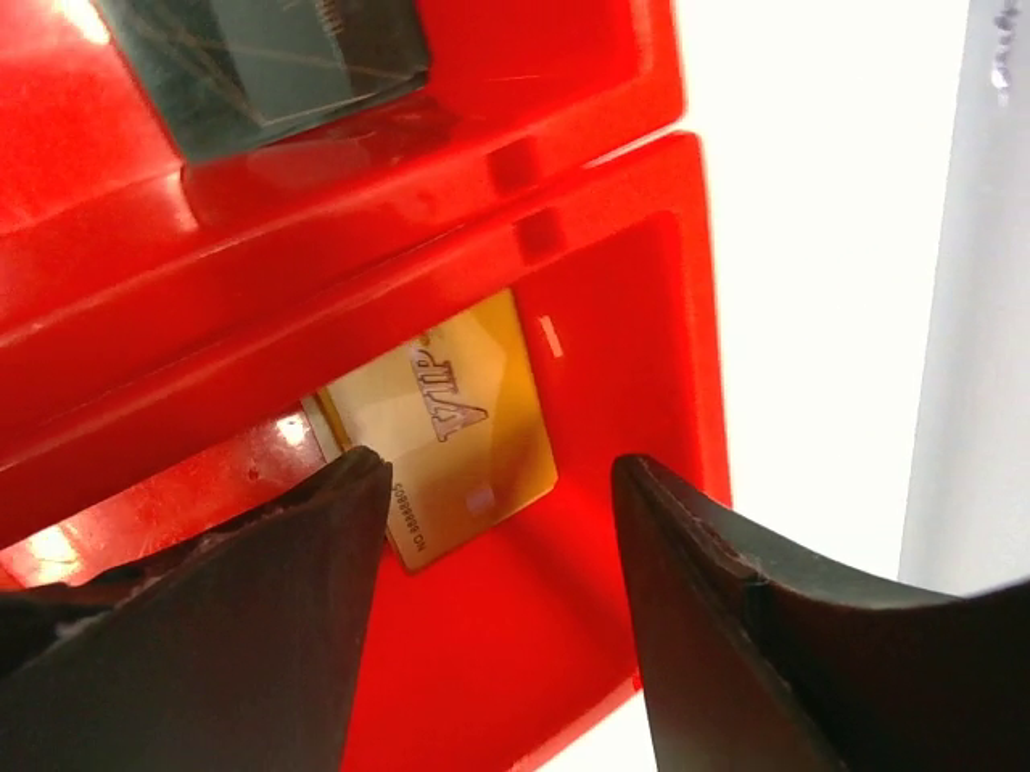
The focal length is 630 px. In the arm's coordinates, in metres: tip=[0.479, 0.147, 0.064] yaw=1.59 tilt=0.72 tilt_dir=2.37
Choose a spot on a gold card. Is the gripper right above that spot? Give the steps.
Gold card: at (444, 406)
Spot straight below the gripper: (444, 415)
Offset right in the picture ≈ 0.001 m
Offset up in the picture ≈ 0.003 m
Picture right, in the arm's axes = (cos(yaw), sin(yaw)) = (cos(1.59), sin(1.59)) = (-0.019, 1.000)
Picture up, in the arm's axes = (-sin(yaw), cos(yaw)) = (-1.000, -0.019)
Move = offset right × picture right + offset up × picture up = 0.001 × (-0.019, 1.000) + 0.003 × (-1.000, -0.019) = (-0.003, 0.001) m
Target = tip + move = (0.479, 0.147) + (-0.003, 0.001) = (0.476, 0.148) m
Distance to move = √((-0.003)² + 0.001²) = 0.003 m
Lined up (within 0.02 m)? 0.003 < 0.02, so yes
